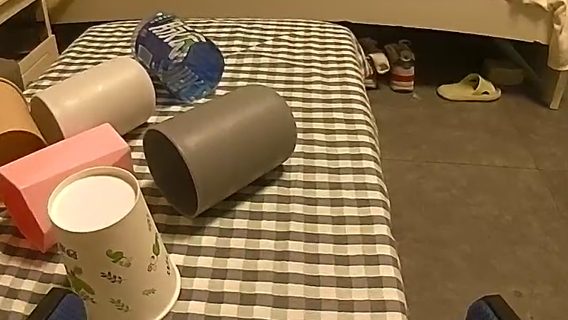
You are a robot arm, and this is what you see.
Q1. If a cloth is pulled across the picture starting from the right edge, which gets covered first: the light grey cup at x=97, y=106 or the dark grey cup at x=220, y=147?
A1. the dark grey cup

Q2. If the camera turned away from the blue bottle at x=179, y=58 by mistake, from which edge of the view would the blue bottle at x=179, y=58 leave, left or right?
A2. left

Q3. Does dragging the light grey cup at x=97, y=106 rightward take it away from the middle of the image?
A3. no

